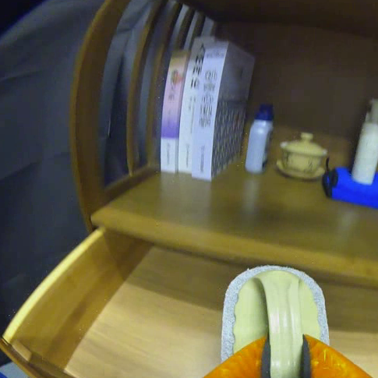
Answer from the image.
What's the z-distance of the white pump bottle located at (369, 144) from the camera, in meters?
0.353 m.

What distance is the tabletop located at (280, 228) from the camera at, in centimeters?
26.8 cm.

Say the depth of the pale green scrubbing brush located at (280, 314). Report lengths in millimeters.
120 mm.

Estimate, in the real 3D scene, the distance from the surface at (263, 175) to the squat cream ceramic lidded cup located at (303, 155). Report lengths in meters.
0.081 m.

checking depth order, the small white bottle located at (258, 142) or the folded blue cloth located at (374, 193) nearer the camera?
The folded blue cloth.

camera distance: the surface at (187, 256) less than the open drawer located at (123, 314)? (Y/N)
N.

